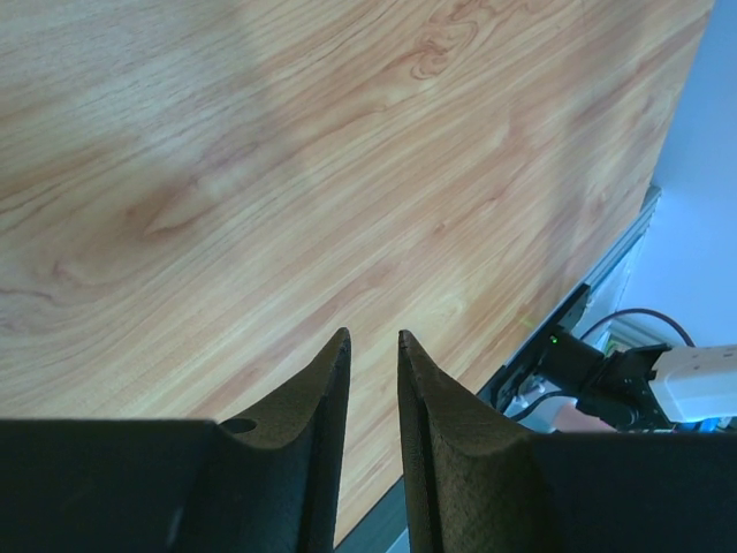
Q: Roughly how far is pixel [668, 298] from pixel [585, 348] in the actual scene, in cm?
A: The distance from pixel [668, 298] to pixel [585, 348] is 35.8 centimeters.
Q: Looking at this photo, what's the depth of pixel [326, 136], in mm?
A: Pixel [326, 136] sits 178 millimeters from the camera.
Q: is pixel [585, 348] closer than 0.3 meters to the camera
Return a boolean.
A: false
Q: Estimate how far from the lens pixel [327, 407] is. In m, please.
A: Seen from the camera, pixel [327, 407] lies at a depth of 0.086 meters.
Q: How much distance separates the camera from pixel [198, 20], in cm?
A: The camera is separated from pixel [198, 20] by 12.6 centimeters.
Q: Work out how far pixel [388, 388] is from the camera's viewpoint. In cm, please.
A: The estimated depth of pixel [388, 388] from the camera is 32.4 centimeters.
